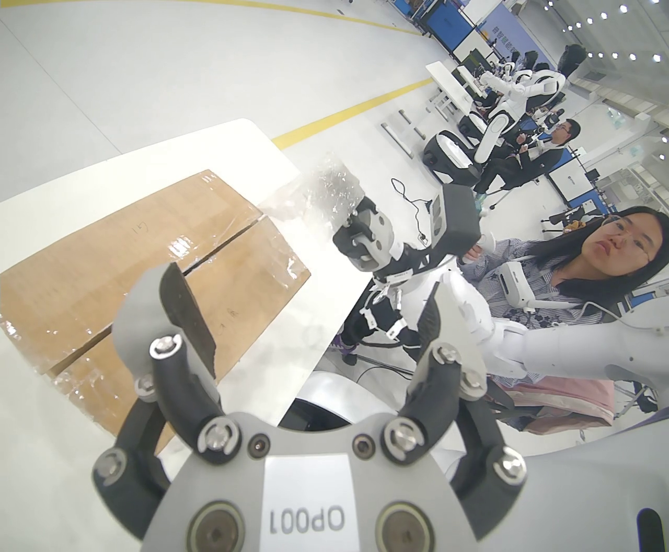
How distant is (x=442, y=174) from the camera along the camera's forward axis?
300.4cm

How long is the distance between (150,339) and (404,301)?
12.13 inches

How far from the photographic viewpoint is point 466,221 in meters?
0.216

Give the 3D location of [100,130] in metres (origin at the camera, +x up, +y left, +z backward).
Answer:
(0.667, 1.019, -1.095)

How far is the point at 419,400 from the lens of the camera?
7.2 cm

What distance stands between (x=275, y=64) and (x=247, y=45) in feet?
0.862

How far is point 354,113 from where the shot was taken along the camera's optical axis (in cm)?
252.0

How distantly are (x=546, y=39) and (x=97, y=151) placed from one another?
8.142 m

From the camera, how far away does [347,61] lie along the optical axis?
118.33 inches

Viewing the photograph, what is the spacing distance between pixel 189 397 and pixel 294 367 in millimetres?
467

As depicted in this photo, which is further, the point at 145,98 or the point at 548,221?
the point at 548,221

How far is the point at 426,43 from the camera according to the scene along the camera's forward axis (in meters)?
5.816

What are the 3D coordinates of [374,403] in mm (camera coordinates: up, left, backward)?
(-473, -205, -896)

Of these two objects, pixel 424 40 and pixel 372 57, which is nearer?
pixel 372 57

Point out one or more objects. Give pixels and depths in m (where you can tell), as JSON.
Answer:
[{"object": "tape", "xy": [329, 191]}, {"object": "box", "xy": [130, 262], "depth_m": 0.274}]

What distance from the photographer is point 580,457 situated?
30.1cm

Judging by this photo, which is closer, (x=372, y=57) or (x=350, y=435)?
(x=350, y=435)

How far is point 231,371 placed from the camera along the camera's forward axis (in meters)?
0.446
